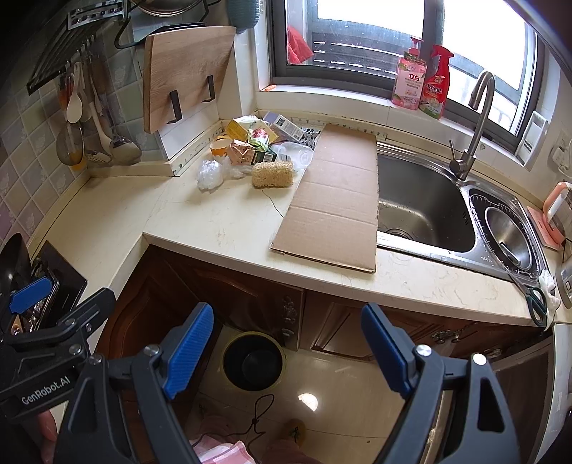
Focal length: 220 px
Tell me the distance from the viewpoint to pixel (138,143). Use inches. 17.1 in
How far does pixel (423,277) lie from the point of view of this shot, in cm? 30.5 cm
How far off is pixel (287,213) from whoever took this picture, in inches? 15.1 in
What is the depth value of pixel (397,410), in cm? 70.3 cm
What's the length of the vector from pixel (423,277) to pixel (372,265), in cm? 9.4 cm
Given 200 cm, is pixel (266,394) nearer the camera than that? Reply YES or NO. YES
